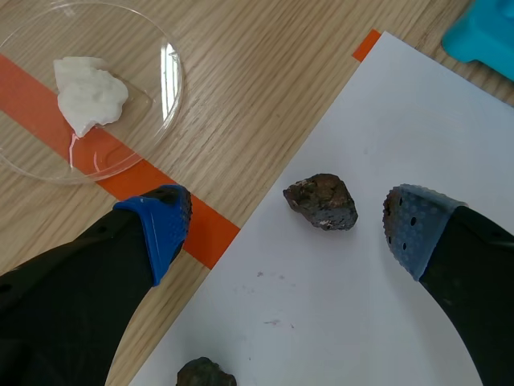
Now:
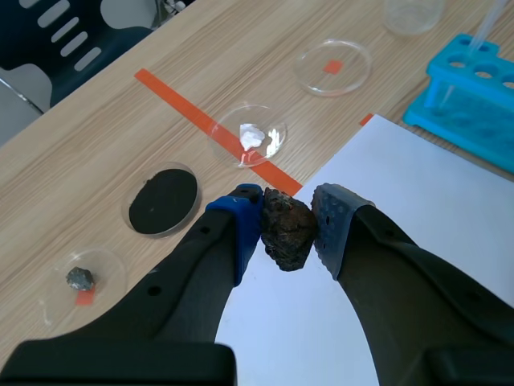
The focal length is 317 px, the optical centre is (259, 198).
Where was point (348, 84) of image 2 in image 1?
out of view
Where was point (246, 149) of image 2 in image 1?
[80, 132]
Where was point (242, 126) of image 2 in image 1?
[60, 66]
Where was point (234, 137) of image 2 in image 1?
[46, 95]
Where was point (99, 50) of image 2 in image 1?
out of view
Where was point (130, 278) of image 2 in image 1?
out of view
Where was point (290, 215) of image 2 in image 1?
moved
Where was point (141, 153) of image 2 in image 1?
out of view
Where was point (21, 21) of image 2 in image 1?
out of view
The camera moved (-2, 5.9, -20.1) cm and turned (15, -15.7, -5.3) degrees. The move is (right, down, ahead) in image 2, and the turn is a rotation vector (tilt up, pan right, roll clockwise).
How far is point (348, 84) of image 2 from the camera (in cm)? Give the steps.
Match in image 1: out of view, so can't triangulate
Depth by eye ≈ 37.1 cm
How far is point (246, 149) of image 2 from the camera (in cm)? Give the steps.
Match in image 1: (80, 132)
Lens distortion: small
With the camera's turn undone = (80, 132) rotated by (-15, 15.7, 5.3) degrees = (187, 208)
Parallax in x = 187 - 246 = -59 px
Pixels from centre = 187 - 259 = -72 px
Depth = (focal length × move right - pixels from centre × move ahead) / parallax = (317 × (-2) - (-72) × (-20.1)) / (-59) = (-634 - 1447.2) / (-59) = -2081.2 / (-59) = 35.3 cm
